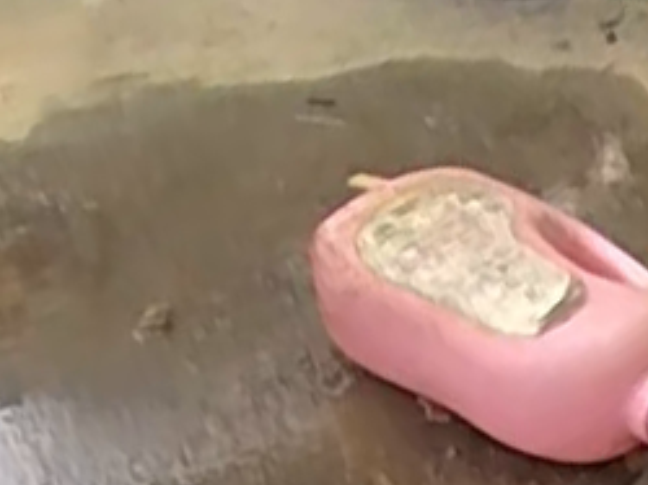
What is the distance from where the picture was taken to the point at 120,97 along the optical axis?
1.814 metres

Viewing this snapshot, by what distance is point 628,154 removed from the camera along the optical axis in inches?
60.10

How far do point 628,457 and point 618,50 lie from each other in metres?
0.705

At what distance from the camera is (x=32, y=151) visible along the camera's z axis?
1.627 meters

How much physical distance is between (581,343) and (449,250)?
14.5 centimetres

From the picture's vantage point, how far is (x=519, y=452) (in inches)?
44.88

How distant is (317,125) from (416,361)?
0.513 meters

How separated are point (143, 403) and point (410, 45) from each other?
2.387ft

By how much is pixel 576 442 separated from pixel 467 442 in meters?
0.095

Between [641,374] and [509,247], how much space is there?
0.483 ft

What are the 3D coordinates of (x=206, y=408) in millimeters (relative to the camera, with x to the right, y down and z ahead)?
(-97, 138, 1236)

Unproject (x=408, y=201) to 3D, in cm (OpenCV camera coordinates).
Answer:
(6.9, -3.4, 120.8)

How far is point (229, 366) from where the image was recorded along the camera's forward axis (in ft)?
4.162

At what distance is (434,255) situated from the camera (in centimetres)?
114.4

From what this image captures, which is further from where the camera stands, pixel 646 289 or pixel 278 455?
pixel 278 455

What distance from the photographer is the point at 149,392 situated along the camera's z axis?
125.4cm

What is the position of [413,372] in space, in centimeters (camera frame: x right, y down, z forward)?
(7.2, 10.4, 118.4)

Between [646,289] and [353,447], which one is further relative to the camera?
[353,447]

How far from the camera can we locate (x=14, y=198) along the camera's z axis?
1588 mm

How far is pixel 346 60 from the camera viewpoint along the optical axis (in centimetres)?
180.6
